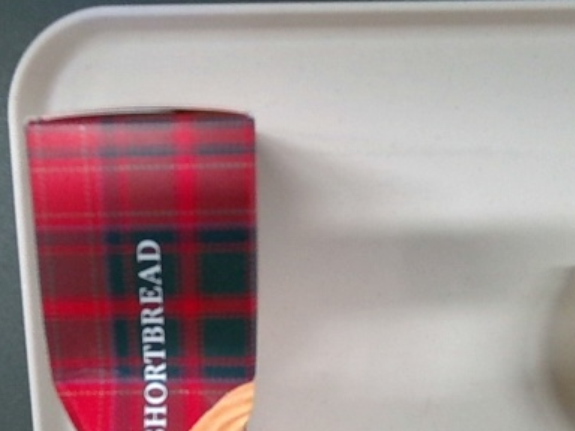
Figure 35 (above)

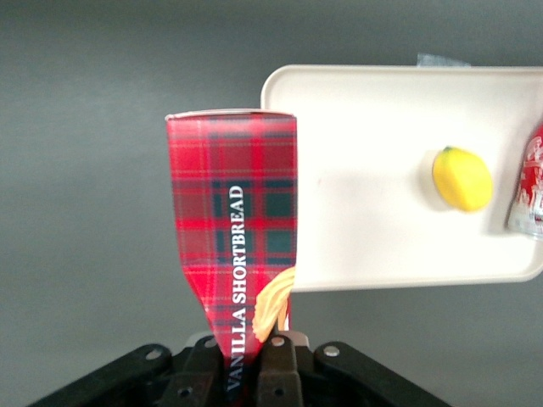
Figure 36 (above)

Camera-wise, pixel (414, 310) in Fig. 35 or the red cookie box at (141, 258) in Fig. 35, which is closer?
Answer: The red cookie box at (141, 258) in Fig. 35.
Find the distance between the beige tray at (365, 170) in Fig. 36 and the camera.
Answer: 39.6 cm.
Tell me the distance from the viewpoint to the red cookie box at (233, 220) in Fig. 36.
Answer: 10.5 cm.
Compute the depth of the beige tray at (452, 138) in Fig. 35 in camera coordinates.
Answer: 22.0 cm.
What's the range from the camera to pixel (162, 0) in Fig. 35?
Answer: 20.4 cm.
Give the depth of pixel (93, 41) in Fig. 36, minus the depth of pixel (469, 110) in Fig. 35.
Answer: 12.2 cm.
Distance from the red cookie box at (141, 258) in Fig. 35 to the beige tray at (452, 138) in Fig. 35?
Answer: 14.9 cm.
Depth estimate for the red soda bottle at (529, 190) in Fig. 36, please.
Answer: 39.3 cm.
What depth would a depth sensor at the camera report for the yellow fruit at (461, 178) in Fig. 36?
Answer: 36.3 cm.
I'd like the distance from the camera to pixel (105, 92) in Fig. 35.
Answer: 20.1 cm.
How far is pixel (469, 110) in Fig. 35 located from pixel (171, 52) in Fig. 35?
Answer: 10.7 cm.
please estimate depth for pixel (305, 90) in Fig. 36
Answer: 36.9 cm.
